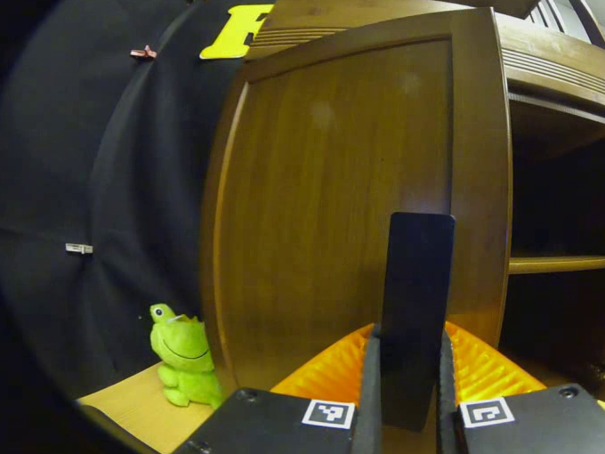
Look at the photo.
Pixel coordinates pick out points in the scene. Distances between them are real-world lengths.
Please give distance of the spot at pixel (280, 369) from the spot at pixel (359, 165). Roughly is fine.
Just about 22 centimeters.
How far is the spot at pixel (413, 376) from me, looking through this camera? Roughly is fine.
The camera is 12 centimeters from the spot at pixel (413, 376).
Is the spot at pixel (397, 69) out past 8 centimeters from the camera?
yes
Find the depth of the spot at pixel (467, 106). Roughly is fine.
14 centimeters from the camera.
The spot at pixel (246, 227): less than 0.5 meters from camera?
yes
